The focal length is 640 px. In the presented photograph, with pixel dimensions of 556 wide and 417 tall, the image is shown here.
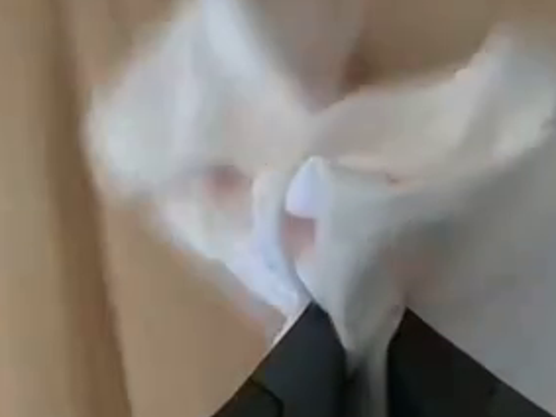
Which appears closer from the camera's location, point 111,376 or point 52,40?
point 111,376

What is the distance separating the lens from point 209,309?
20.4 centimetres

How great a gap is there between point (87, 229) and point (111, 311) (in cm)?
2.9

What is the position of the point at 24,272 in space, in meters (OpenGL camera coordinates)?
(-0.083, -0.021, -0.211)

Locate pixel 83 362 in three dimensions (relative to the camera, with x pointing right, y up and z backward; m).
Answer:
(-0.062, -0.049, -0.203)

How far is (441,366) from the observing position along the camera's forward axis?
0.257ft

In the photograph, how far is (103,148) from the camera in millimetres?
212

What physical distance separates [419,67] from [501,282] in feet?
0.253

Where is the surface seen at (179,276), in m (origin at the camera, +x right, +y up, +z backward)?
(-0.032, -0.022, -0.207)

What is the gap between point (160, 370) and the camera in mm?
201

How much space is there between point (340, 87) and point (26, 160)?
110mm

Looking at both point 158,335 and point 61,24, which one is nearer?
point 158,335

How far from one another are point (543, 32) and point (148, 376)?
17.5 cm

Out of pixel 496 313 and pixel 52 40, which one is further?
pixel 52 40

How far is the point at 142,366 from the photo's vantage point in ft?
0.662

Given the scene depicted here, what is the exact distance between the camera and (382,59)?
0.219 metres

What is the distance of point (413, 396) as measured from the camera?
0.073 meters

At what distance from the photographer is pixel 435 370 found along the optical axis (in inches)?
3.04

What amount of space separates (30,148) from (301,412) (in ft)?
0.598

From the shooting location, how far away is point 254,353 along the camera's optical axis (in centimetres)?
20.0
